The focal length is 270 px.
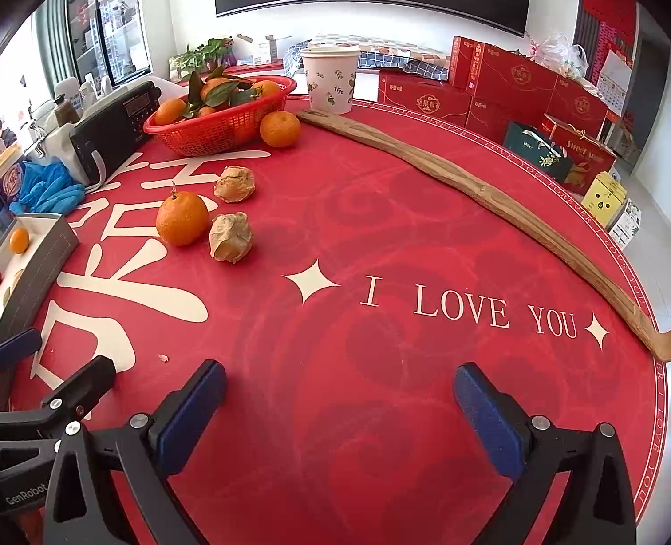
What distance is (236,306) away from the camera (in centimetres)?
13.3

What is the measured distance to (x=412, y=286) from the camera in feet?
0.461

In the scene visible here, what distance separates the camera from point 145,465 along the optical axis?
4.3 cm

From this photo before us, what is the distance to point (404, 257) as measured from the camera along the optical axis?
0.153m

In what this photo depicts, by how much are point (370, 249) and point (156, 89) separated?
40.5cm

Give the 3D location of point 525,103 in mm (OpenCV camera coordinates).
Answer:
(863, -791, 847)

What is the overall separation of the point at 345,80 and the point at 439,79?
4.127 feet

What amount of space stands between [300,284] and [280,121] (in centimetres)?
16.1

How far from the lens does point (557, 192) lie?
215mm

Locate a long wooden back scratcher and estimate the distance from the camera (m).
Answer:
(483,190), 0.186 m

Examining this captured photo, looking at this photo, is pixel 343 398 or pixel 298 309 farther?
pixel 298 309

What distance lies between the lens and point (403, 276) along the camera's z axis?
0.473ft

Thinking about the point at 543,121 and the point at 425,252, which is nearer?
the point at 425,252

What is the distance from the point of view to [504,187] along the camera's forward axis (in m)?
0.206

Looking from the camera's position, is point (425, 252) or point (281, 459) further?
point (425, 252)

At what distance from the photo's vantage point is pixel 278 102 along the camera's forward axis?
8.75 inches

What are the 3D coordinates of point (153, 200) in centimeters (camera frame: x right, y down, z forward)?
(-15.9, -6.5, 19.7)

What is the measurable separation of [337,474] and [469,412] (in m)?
0.058
